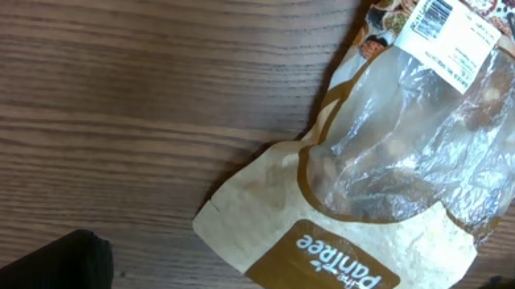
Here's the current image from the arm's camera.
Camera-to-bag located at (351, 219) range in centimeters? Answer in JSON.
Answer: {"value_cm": 22.1}
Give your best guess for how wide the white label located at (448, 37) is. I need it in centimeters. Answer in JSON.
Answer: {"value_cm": 4.5}
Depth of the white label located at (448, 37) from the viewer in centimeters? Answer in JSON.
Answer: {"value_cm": 21.6}
